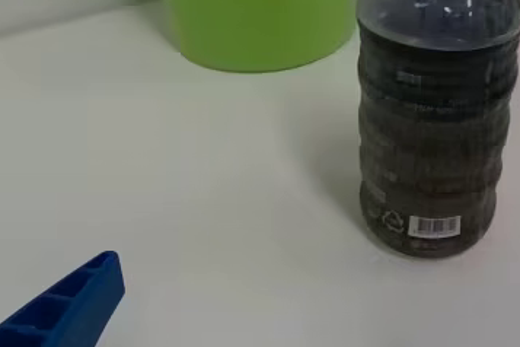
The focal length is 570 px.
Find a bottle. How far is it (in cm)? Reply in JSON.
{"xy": [439, 57], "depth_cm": 21.0}
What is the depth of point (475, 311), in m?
0.248
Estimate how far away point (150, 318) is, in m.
0.254
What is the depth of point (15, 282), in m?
0.274
